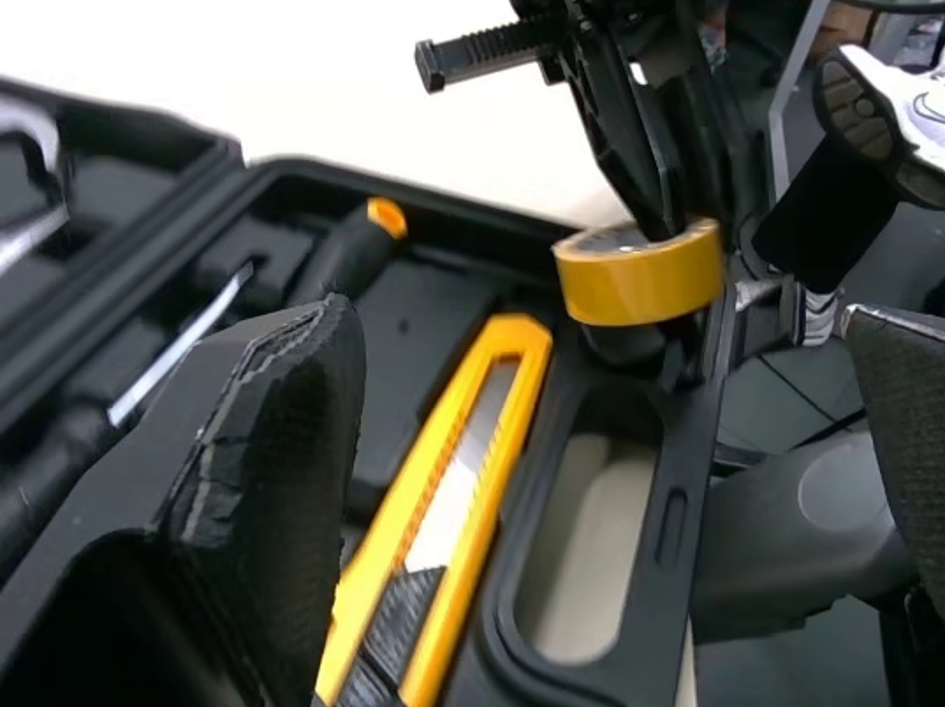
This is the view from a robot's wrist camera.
Prompt: Answer right or left: where is the tool case seen at <169, 208> relative to the tape roll in the photo?
Response: left

Prompt: Does the tape roll have a width smaller than 7 cm?
Response: yes

